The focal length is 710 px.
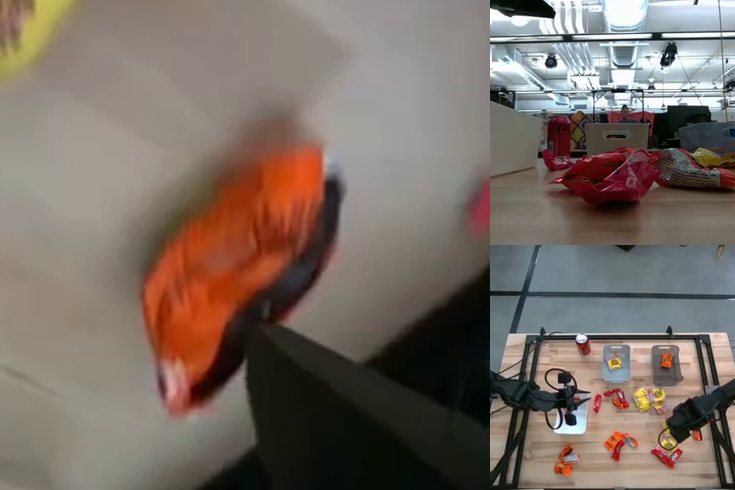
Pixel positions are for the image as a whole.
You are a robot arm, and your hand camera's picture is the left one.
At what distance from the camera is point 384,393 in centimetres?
8.9

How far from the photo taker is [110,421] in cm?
23.4

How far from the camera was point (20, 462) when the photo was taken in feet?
0.78

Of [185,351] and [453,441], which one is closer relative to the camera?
[453,441]

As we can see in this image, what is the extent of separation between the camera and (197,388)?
192 millimetres

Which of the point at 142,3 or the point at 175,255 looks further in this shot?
the point at 175,255

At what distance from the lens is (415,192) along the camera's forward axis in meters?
0.20

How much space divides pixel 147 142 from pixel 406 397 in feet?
0.34

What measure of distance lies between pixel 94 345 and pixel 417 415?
142mm

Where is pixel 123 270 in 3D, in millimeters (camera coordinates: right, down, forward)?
(-34, 7, 195)

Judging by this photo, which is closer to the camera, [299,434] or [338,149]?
[299,434]

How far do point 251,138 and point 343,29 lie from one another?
0.104 ft

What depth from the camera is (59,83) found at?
15.7cm

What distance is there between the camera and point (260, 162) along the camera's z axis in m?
0.18

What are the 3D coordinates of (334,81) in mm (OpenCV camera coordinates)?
(20, -38, 175)

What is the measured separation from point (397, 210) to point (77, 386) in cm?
10.7

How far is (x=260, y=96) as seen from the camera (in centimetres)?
17.3
